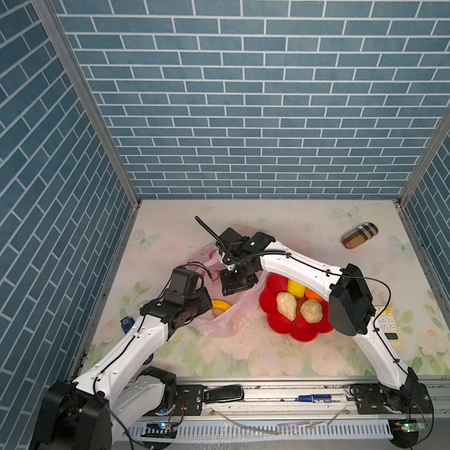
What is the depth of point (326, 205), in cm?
123.6
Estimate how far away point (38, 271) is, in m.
0.71
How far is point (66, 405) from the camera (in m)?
0.44
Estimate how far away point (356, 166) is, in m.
1.14
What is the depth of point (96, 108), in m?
0.93
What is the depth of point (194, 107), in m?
0.94
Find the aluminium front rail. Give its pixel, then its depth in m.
(210, 415), 0.734 m
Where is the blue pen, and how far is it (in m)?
(324, 398), 0.746 m
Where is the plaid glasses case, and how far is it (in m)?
(366, 230), 1.092 m
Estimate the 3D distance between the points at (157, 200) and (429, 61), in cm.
112.3
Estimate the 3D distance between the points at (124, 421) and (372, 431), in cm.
59.4
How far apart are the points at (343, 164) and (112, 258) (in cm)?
98.4
